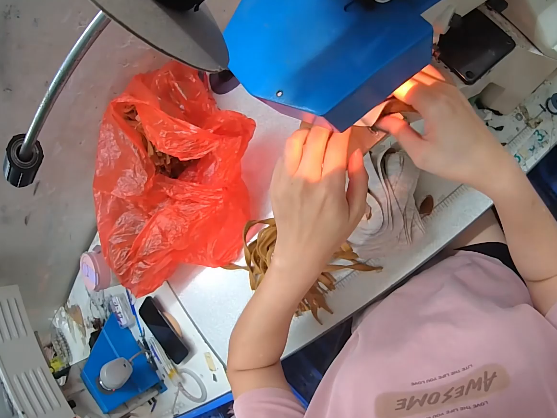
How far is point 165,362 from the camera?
606 mm

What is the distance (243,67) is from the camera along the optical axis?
17.3 centimetres

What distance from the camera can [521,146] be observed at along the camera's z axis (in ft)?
1.056

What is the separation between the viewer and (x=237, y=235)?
50.7cm

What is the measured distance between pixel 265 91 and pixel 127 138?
0.350 m

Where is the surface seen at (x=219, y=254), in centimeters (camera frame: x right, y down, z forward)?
(-10.7, 8.0, 51.6)

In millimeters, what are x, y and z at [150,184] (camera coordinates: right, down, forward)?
(-209, -39, 446)

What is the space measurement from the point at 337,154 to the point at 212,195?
0.271m

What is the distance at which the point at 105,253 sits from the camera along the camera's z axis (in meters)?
0.508

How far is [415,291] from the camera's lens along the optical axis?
380mm

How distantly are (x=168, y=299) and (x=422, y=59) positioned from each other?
0.642m

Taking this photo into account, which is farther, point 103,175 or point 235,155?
point 103,175

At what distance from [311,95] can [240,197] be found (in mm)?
346

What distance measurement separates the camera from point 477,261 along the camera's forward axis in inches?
15.36

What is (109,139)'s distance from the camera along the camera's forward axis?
451mm

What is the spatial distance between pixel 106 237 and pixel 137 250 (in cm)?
9.3

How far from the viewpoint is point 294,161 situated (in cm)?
23.7

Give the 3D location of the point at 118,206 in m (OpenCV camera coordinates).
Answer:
(-0.305, -0.005, 0.499)

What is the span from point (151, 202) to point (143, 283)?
0.471ft
